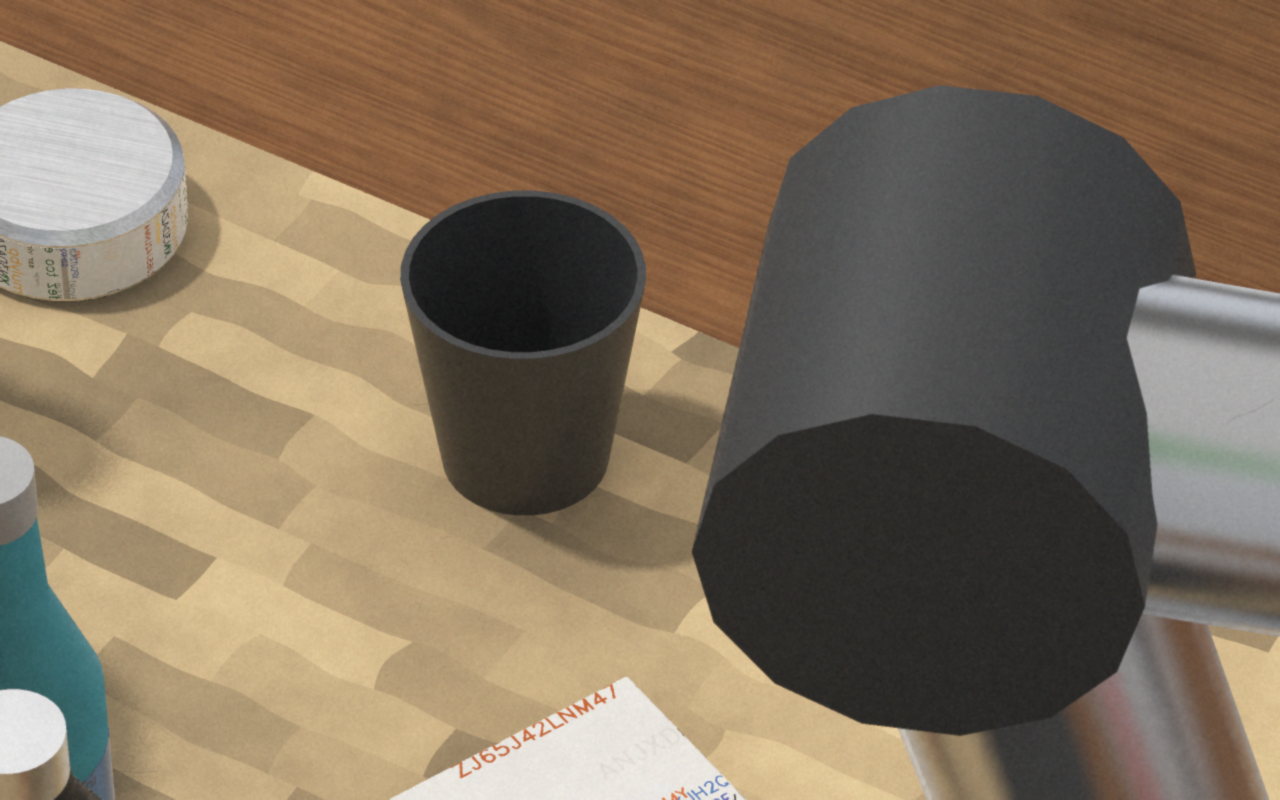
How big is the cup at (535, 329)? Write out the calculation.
Real size: about 11.1 cm
Edges: (504, 192), (575, 502)
Size in the image = sqrt((575 - 504)^2 + (502 - 192)^2) = 318 px
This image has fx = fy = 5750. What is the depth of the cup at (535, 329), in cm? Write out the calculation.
Depth = focal length * real size / size in the image = 5750 * 11.1 / 318 = 200.7 cm
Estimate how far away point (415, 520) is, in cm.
200.4
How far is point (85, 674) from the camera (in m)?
1.75
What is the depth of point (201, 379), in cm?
205.4
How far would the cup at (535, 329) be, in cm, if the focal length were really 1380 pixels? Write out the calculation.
Depth = focal length * real size / size in the image = 1380 * 11.1 / 318 = 48.2 cm
